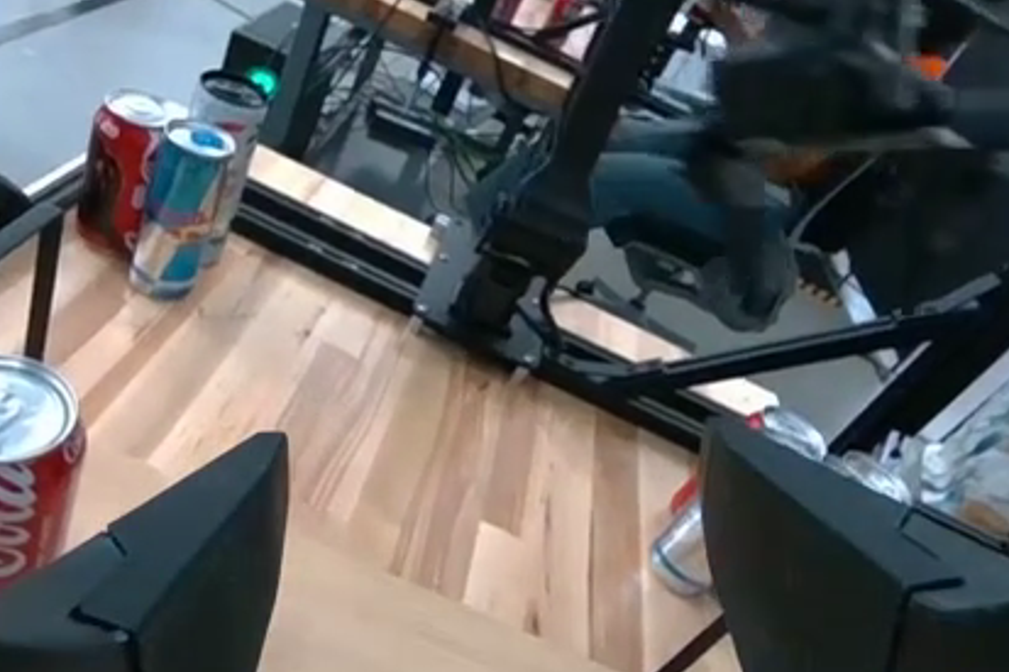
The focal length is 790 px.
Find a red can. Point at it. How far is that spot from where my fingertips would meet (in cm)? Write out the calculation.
Where the fingertips would meet: pixel (471, 470), depth: about 11.0 cm
Red can: pixel (130, 116), depth: about 59.0 cm
Forward = object depth - fingertip depth = 59.0 - 11.0 = 48.0 cm
Right of the fingertips: about -21.0 cm
Down from the fingertips: about -18.0 cm
Distance = sqrt(forward^2 + right^2 + down^2) = sqrt(48.0^2 + (-21.0)^2 + (-18.0)^2) = 55.4 cm
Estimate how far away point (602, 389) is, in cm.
75.3
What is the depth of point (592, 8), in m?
1.921
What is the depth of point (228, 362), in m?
0.616
